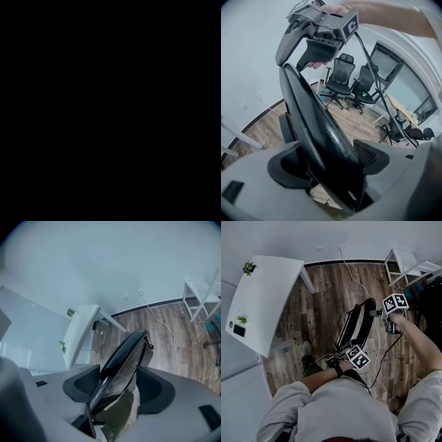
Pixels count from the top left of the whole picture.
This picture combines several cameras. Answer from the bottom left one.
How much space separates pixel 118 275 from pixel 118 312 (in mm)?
755

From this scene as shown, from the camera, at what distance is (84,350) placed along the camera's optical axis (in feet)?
4.582

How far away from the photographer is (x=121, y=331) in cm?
127.9

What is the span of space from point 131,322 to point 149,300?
20.57 inches

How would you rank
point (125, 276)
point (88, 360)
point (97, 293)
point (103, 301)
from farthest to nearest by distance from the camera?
point (88, 360) > point (103, 301) > point (97, 293) > point (125, 276)

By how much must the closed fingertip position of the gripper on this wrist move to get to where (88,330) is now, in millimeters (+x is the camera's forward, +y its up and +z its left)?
(560, 69, 236)

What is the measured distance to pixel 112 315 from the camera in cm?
149.3

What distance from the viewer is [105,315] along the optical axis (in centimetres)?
78.0

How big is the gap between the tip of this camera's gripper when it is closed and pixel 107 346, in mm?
1286

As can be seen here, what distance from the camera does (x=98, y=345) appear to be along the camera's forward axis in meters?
1.545

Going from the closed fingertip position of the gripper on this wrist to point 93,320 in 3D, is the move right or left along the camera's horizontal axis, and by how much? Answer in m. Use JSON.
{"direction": "left", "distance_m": 0.185}

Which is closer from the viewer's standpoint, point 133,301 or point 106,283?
point 106,283

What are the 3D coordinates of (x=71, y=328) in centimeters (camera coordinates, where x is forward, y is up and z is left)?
(87.3, 4.3, 56.6)

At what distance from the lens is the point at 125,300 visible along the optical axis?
103.6 centimetres

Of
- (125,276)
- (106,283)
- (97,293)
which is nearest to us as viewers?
(125,276)

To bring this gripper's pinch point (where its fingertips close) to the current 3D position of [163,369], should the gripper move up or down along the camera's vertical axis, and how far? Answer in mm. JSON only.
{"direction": "down", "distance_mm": 470}

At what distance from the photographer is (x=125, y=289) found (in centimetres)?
83.8

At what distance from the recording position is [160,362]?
0.707 metres

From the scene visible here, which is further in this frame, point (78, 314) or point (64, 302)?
point (64, 302)

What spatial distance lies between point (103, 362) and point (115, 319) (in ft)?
3.248

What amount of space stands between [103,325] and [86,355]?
0.878 metres

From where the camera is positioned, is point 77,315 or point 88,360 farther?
point 88,360

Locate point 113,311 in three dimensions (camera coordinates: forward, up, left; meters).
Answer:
(1.362, 0.430, -0.055)

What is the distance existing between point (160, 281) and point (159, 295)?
235 mm

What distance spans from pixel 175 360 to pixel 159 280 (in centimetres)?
110.6

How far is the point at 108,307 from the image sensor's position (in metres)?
1.268

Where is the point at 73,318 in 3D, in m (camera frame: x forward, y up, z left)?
(0.950, 0.198, 0.573)
